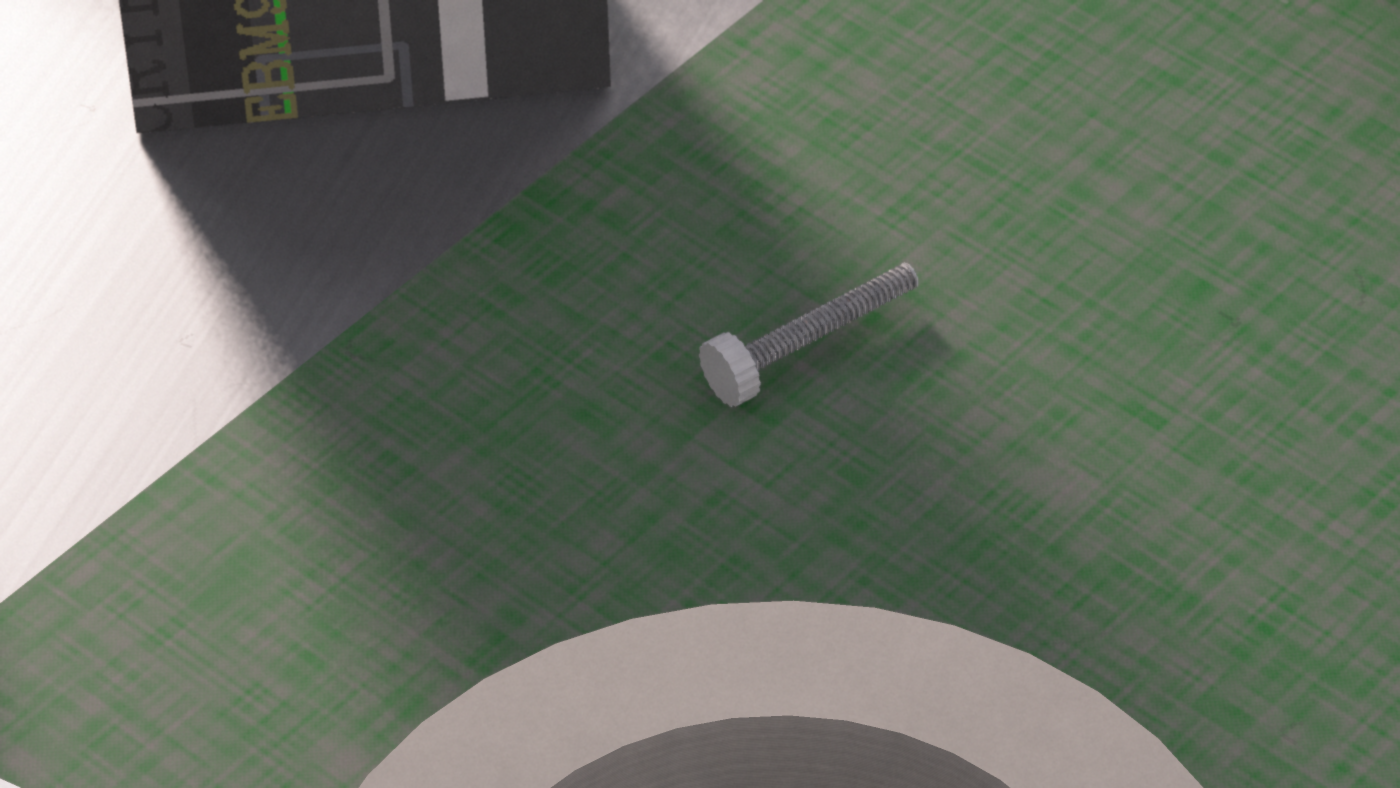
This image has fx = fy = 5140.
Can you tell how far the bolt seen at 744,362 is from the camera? 0.689 metres
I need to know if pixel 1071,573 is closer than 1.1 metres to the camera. Yes
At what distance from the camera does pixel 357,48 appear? 0.727 metres
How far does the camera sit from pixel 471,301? 0.710 metres
